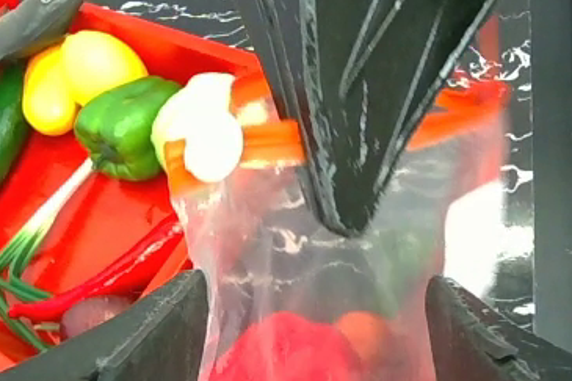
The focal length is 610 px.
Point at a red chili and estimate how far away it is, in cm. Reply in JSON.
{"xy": [129, 273], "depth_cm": 45.5}
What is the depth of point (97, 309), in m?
0.418
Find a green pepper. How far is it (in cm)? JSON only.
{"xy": [115, 119], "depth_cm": 48.2}
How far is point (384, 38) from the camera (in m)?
0.154
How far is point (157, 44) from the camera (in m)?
0.525
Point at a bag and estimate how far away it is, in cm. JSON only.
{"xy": [342, 331], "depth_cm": 18.1}
